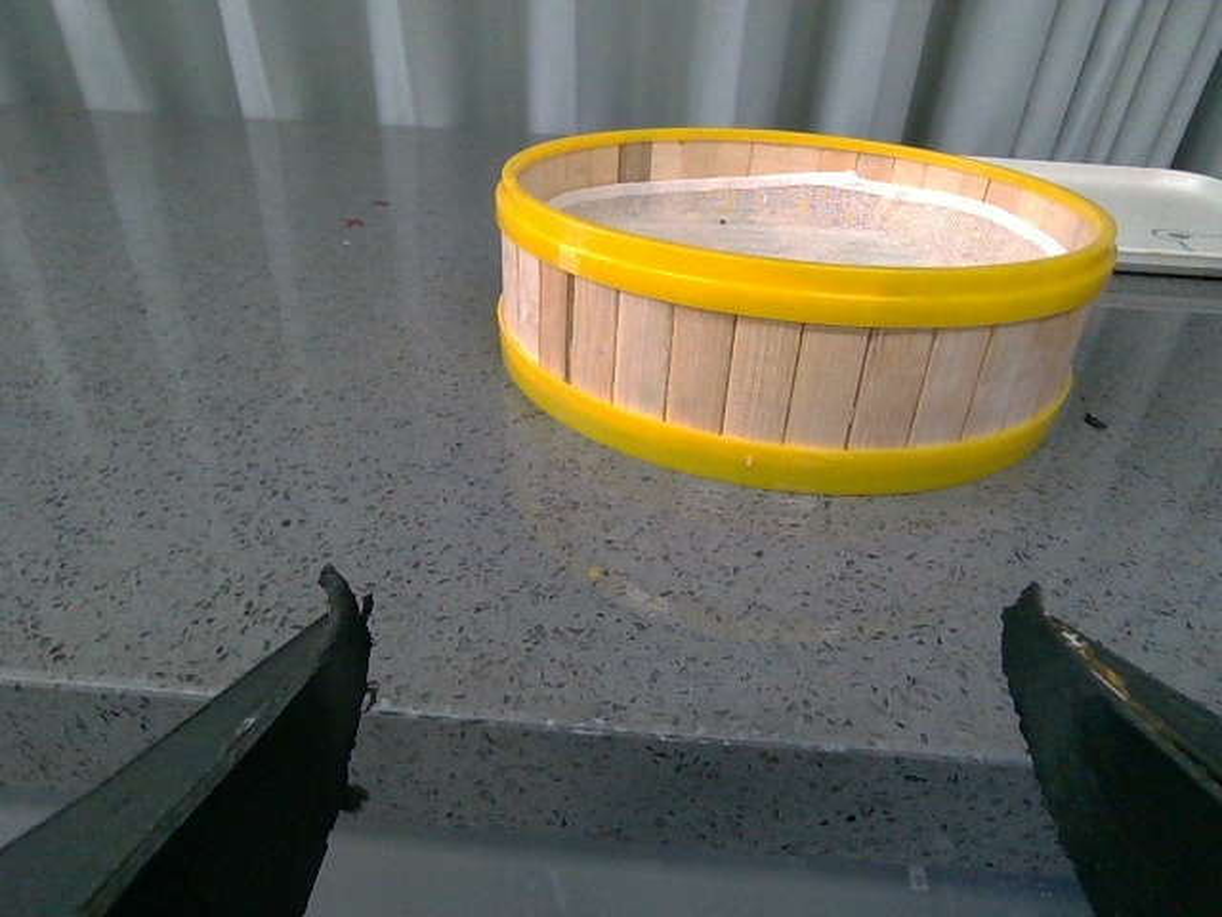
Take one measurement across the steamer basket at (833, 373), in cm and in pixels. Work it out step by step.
Physical span ≈ 18.2 cm
Edge pixels: (505, 285), (1078, 337)
Span in the image = √((1078 − 505)² + (337 − 285)²) = 575 px
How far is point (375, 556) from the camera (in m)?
0.19
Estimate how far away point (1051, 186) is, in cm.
29.9
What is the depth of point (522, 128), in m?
0.75
